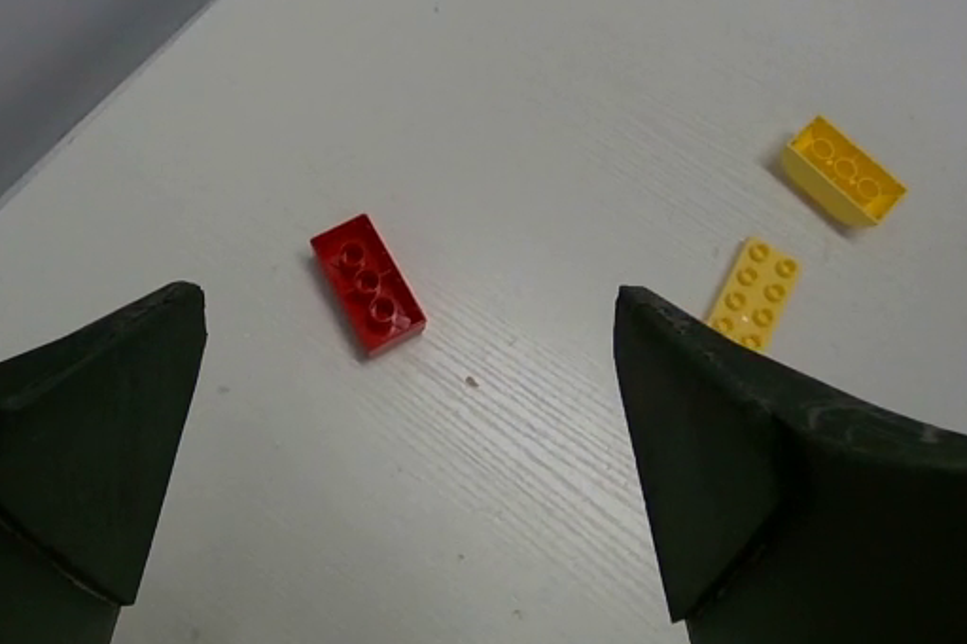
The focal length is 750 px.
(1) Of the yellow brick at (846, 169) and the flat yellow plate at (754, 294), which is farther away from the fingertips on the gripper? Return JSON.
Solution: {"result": "yellow brick"}
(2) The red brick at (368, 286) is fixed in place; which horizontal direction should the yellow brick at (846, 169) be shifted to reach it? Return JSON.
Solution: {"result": "left"}
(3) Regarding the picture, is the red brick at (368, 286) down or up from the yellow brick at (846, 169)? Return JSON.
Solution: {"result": "down"}
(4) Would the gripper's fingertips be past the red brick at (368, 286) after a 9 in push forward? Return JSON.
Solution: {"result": true}
